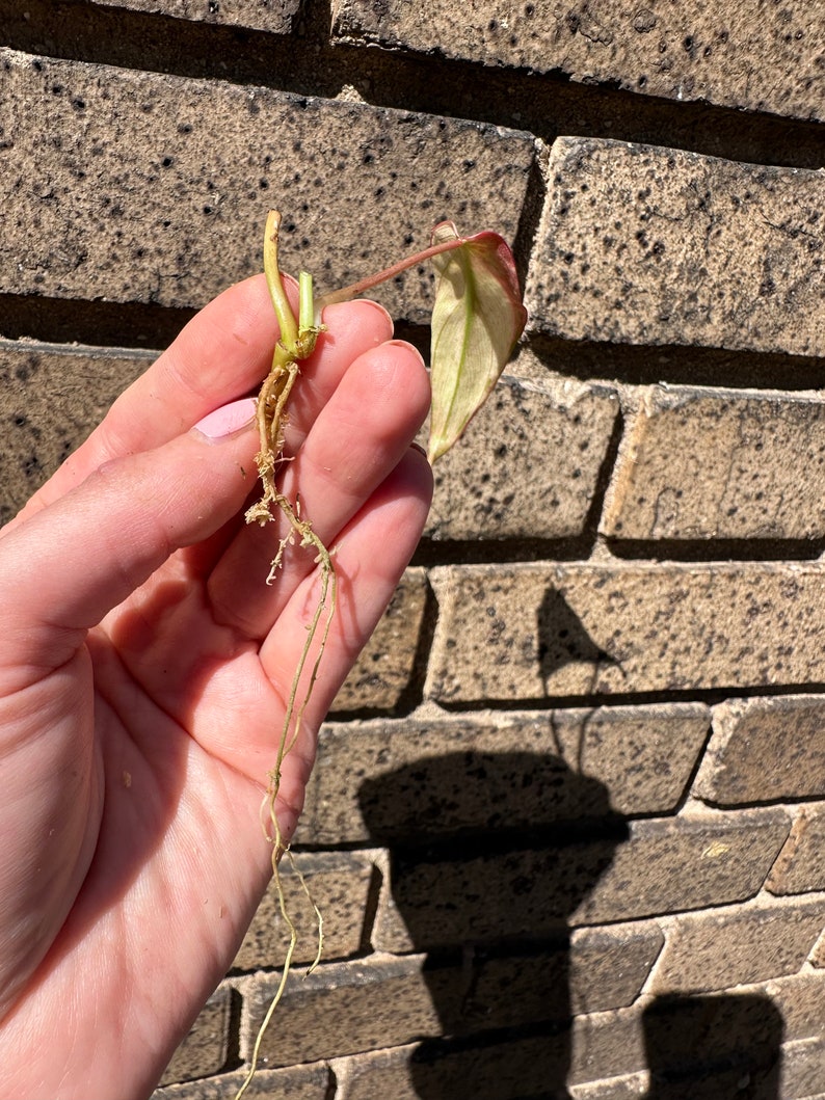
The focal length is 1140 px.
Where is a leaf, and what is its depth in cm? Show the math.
Location: (471, 329)
Endpoints: (433, 461), (484, 232)
Size in the image = sqrt((484 - 433)^2 + (461 - 232)^2) = 235 px
Real size ≈ 4.7 cm
Distance from the camera = focal length * real size / size in the image = 1140 * 4.7 / 235 = 22.8 cm
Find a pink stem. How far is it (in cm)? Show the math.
Location: (388, 273)
Endpoints: (316, 305), (466, 238)
Size in the image = sqrt((466 - 316)^2 + (305 - 238)^2) = 164 px
Real size ≈ 3.1 cm
Distance from the camera = focal length * real size / size in the image = 1140 * 3.1 / 164 = 21.5 cm
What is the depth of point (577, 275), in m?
0.268
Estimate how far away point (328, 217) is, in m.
0.250
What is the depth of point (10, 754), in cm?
20.1
